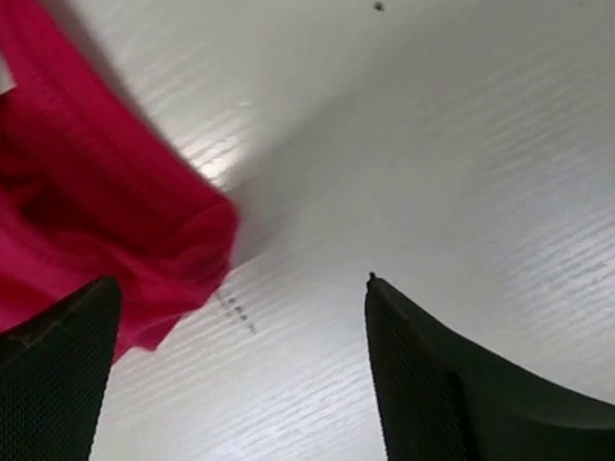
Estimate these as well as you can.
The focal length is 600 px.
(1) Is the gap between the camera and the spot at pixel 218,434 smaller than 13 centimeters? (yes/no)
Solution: No
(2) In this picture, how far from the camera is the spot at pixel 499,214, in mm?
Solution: Around 187 millimeters
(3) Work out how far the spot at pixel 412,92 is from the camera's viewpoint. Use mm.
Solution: Around 179 millimeters
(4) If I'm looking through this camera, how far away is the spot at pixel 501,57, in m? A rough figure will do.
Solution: Around 0.17 meters
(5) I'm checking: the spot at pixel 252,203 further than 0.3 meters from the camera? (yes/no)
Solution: No
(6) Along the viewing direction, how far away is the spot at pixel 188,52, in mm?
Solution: Around 181 millimeters
